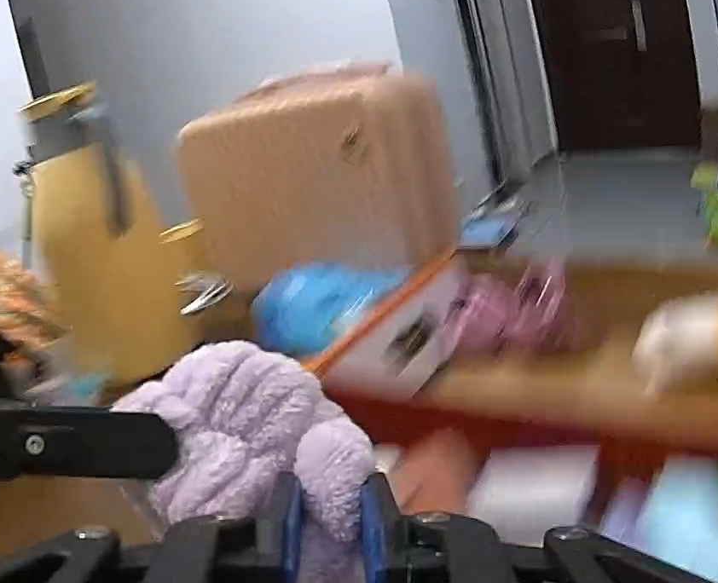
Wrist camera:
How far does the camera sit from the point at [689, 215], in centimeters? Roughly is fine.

300 cm

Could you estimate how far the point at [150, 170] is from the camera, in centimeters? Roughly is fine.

391 cm

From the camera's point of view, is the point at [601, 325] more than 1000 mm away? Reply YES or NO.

NO

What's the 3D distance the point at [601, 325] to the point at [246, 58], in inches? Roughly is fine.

120 in

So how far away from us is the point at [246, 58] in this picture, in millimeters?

3183 mm

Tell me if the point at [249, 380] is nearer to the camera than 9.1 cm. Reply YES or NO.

NO

